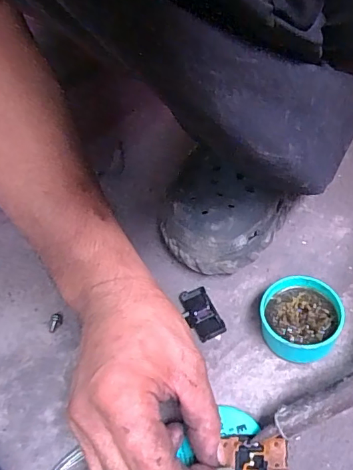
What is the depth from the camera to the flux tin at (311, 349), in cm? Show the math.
Edge pixels: (303, 275), (303, 364)
True size parallel to the image plane ≈ 6.8 cm
Apparent size = 364 − 275 = 89 px
Focal length ≈ 450 px
Distance = focal length × true size / apparent size = 450 × 6.8 / 89 = 34.4 cm
